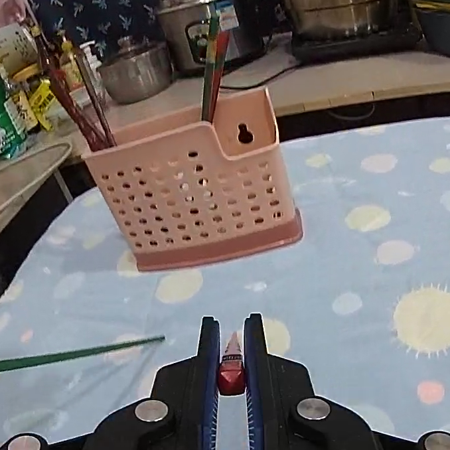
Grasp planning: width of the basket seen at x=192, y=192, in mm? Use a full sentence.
The width across the basket seen at x=192, y=192 works out to 182 mm.
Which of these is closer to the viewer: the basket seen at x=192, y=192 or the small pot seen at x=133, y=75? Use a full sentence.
Depth-wise, of the basket seen at x=192, y=192 and the small pot seen at x=133, y=75, the nearer is the basket.
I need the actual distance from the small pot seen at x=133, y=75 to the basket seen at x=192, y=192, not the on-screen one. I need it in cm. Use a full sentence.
The Euclidean distance from the small pot seen at x=133, y=75 to the basket seen at x=192, y=192 measures 65.8 cm.
